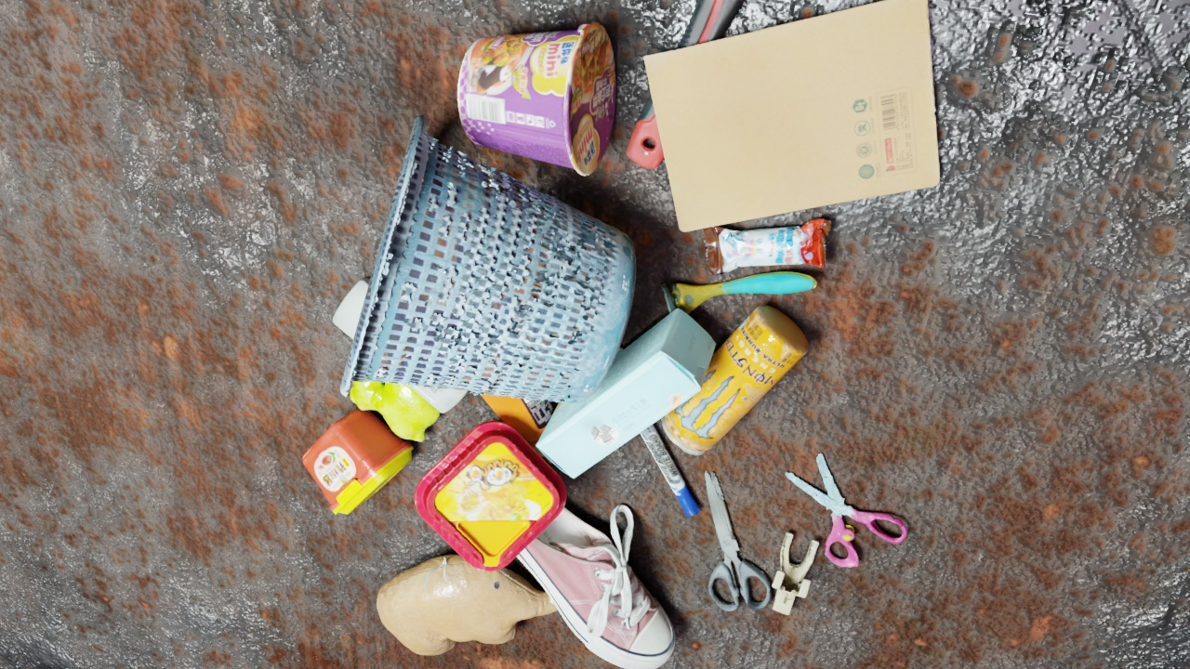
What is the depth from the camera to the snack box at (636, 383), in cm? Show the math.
Edge pixels: (547, 459), (708, 333)
Physical size across the line of sight ≈ 18.2 cm
Size in the image = √((708 - 547)² + (459 - 333)²) = 204 px
Focal length ≈ 850 px
Depth = focal length × physical size / size in the image = 850 × 18.2 / 204 = 75.8 cm
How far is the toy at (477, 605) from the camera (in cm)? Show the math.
Edge pixels: (382, 623), (546, 593)
Physical size across the line of sight ≈ 18.7 cm
Size in the image = √((546 - 382)² + (623 - 593)²) = 167 px
Depth = focal length × physical size / size in the image = 850 × 18.7 / 167 = 95.2 cm
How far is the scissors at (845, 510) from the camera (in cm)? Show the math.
Edge pixels: (791, 472), (842, 567)
Physical size across the line of sight ≈ 10.4 cm
Size in the image = √((842 - 791)² + (567 - 472)²) = 108 px
Depth = focal length × physical size / size in the image = 850 × 10.4 / 108 = 81.9 cm
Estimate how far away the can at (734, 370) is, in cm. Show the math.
Edge pixels: (791, 319), (675, 444)
Physical size across the line of sight ≈ 15.3 cm
Size in the image = √((791 - 675)² + (444 - 319)²) = 171 px
Depth = focal length × physical size / size in the image = 850 × 15.3 / 171 = 76.1 cm
